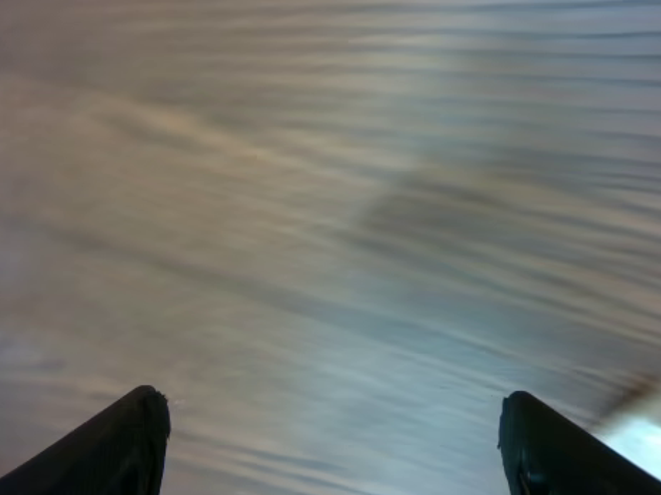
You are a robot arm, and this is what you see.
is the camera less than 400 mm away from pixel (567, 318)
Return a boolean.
True

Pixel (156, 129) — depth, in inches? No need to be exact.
Approximately 8 in.

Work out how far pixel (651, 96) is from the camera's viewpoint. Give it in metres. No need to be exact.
Approximately 0.15 m.

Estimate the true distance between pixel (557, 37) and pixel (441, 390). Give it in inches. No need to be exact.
Approximately 6 in.

